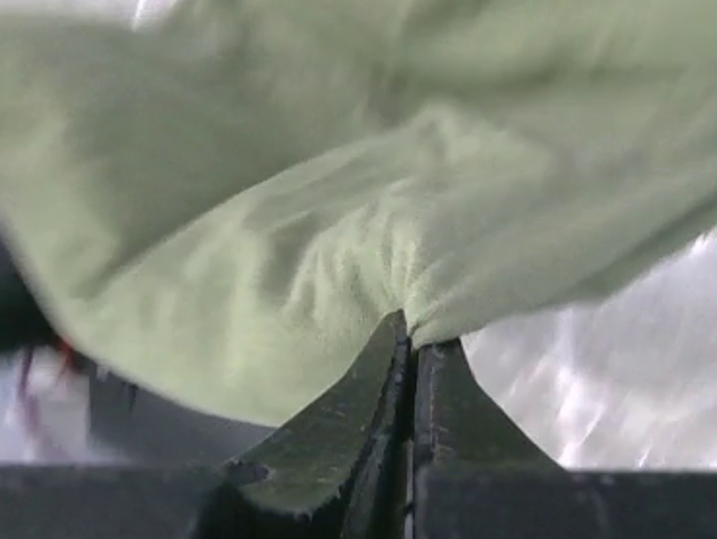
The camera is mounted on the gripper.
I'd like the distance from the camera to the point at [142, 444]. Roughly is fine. about 49 cm
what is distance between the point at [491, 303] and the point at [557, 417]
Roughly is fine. about 19 cm
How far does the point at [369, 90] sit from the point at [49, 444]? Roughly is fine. about 39 cm
